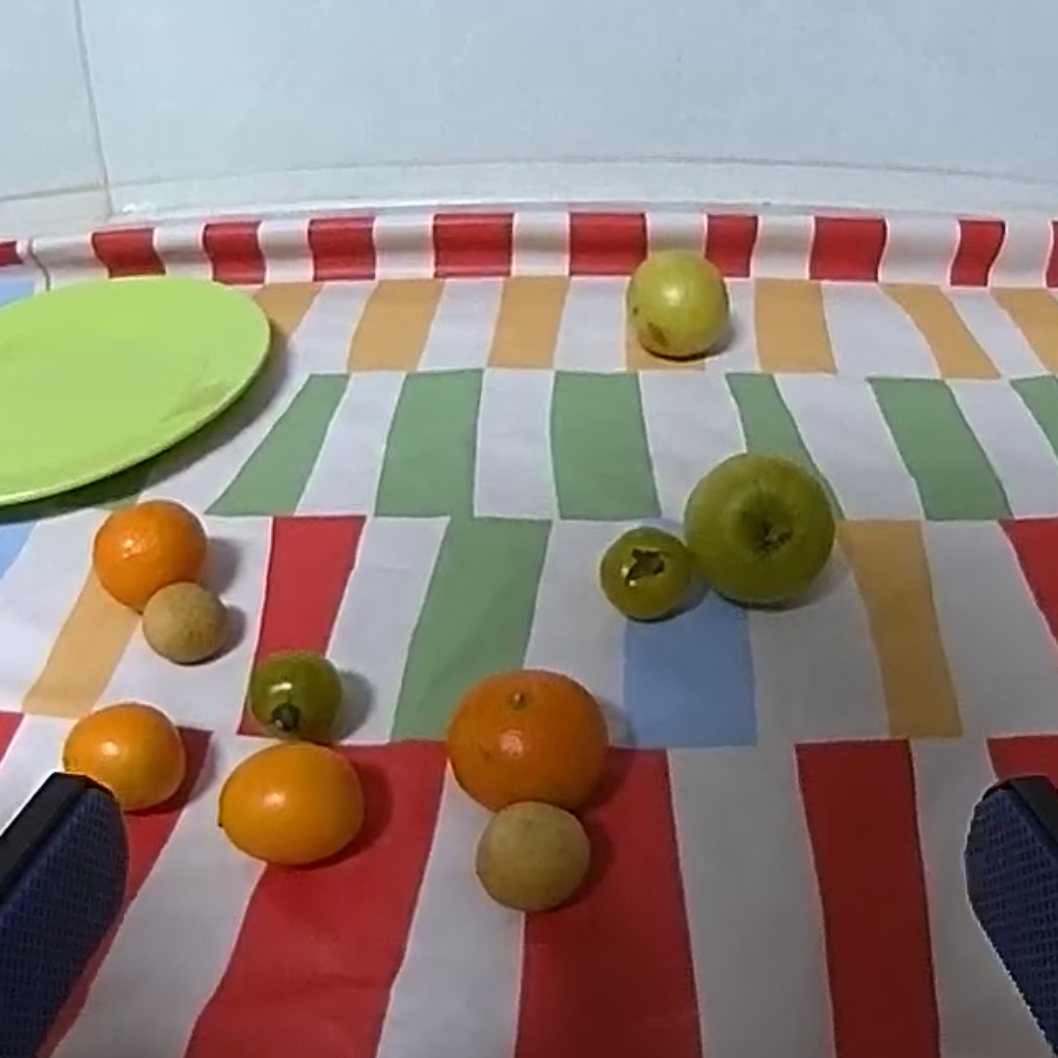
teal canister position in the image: not in view
